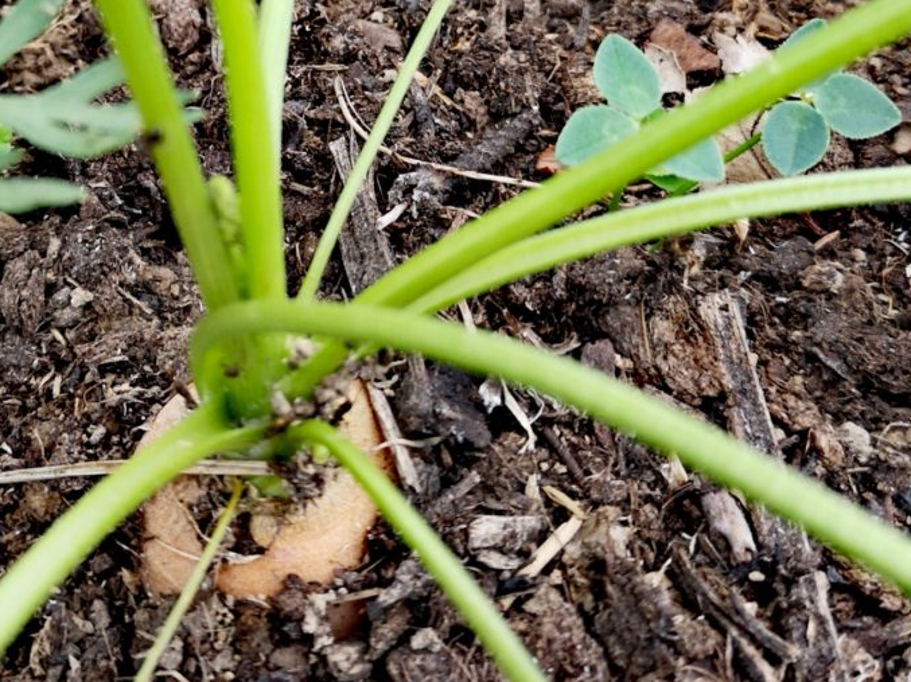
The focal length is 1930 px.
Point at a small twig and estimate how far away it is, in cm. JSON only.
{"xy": [112, 466], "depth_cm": 24.6}
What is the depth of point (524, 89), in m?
0.288
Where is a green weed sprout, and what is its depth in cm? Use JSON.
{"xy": [704, 162], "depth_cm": 23.8}
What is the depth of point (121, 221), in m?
0.273
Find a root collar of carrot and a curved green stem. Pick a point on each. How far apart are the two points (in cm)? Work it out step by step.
Root collar of carrot: pixel (279, 522), depth ≈ 23.9 cm
Curved green stem: pixel (448, 2), depth ≈ 25.8 cm
Gap across the image ≈ 6.9 cm
Depth gap = 25.8 − 23.9 = 1.9 cm
Total distance = √(gap across the image² + depth gap²) = √(6.9² + 1.9²) = 7.2 cm
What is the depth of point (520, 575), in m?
0.242
